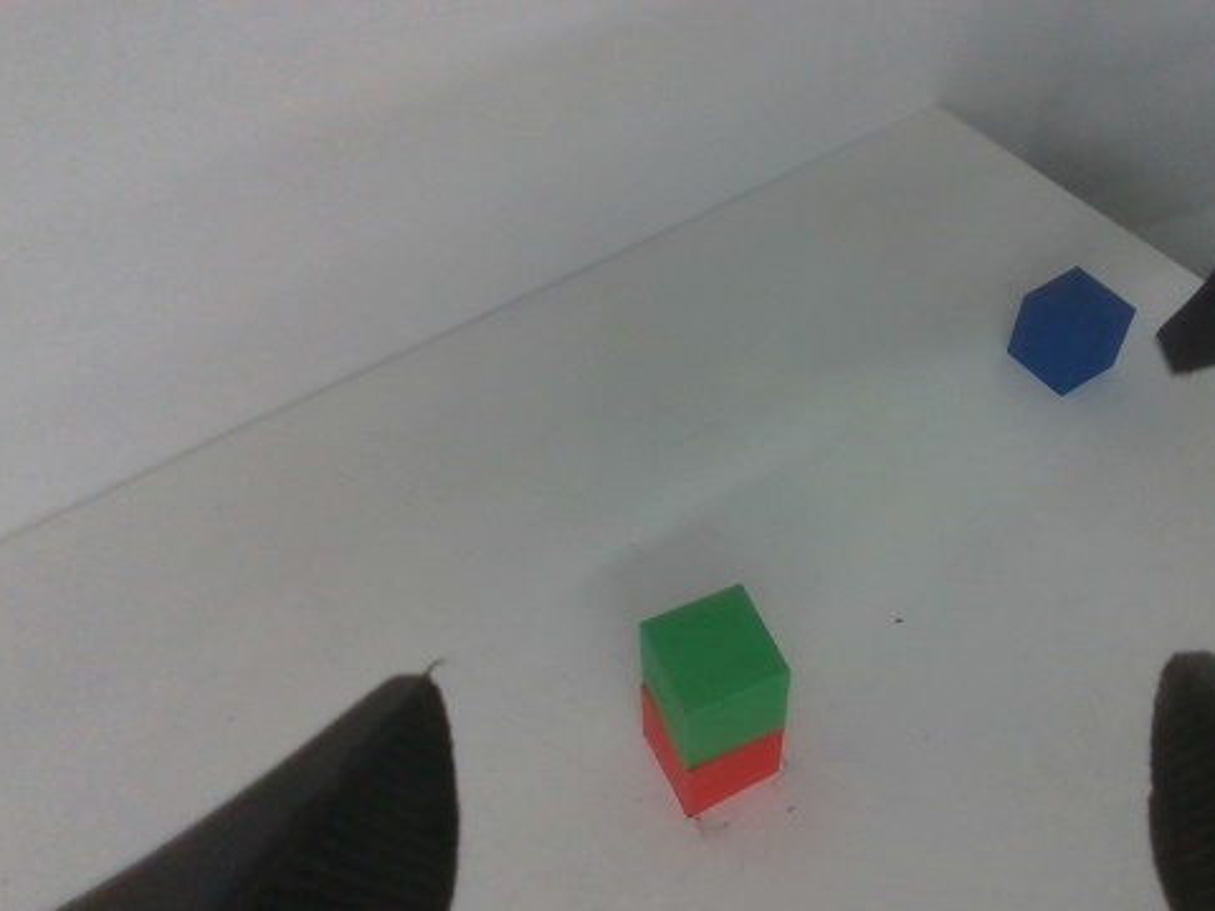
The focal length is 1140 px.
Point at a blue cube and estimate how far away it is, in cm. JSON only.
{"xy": [1071, 327], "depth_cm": 69.4}
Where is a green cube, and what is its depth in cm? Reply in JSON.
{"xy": [710, 656], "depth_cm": 48.8}
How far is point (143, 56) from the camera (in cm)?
52.7
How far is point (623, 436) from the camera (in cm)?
70.0
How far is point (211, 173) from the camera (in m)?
0.583
